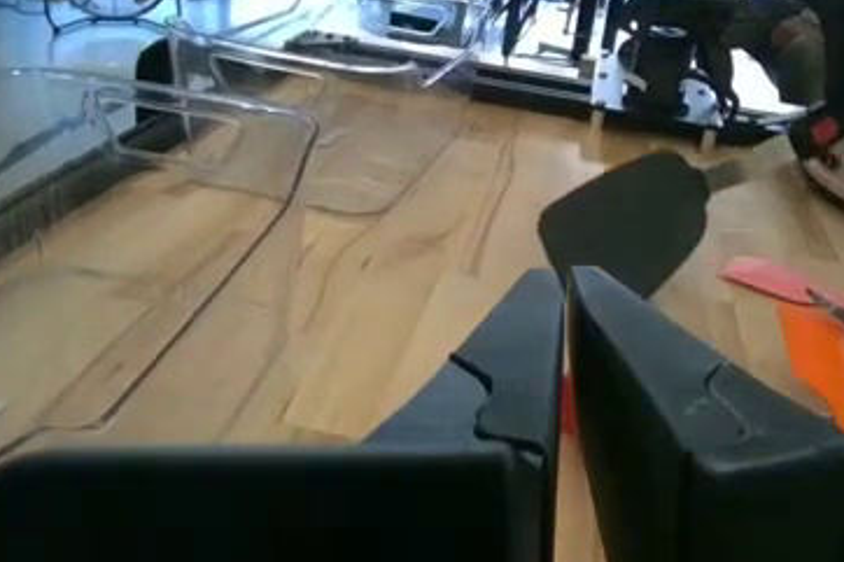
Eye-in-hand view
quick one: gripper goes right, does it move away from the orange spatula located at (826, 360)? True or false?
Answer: False.
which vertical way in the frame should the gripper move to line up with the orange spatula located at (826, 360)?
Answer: down
